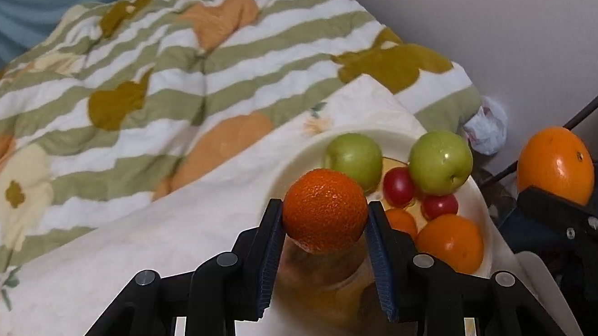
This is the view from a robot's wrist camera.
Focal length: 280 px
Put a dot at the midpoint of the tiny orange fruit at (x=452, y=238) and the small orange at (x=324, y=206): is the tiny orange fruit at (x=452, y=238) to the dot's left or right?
right
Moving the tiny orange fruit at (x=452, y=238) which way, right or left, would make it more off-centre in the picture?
right
